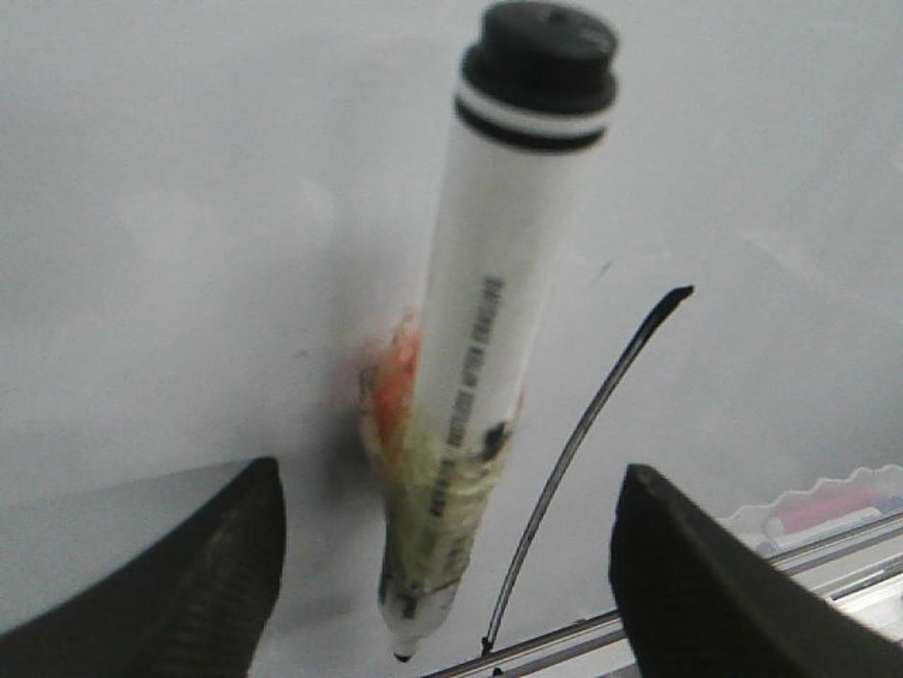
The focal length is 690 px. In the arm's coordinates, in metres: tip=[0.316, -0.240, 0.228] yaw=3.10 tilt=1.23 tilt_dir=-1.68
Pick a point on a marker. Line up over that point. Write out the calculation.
Marker: at (534, 98)
Where the gripper would land: (450, 509)
Offset right in the image ≈ -0.009 m, after correcting for the viewing angle (in raw pixels, the point is right of the landing spot)
Offset up in the image ≈ -0.002 m
Image right, in the arm's axes = (cos(yaw), sin(yaw)) = (cos(3.10), sin(3.10)) = (-0.999, 0.042)
Image up, in the arm's axes = (-sin(yaw), cos(yaw)) = (-0.042, -0.999)
Move = offset right * image right + offset up * image up = -0.009 * (-0.999, 0.042) + (-0.002) * (-0.042, -0.999) = (0.009, 0.002) m
Goal = tip + move = (0.316, -0.240) + (0.009, 0.002) = (0.325, -0.238) m
Distance to move = sqrt(0.009^2 + 0.002^2) = 0.009 m
Lined up already (within 0.02 m)? 0.009 < 0.02, so yes
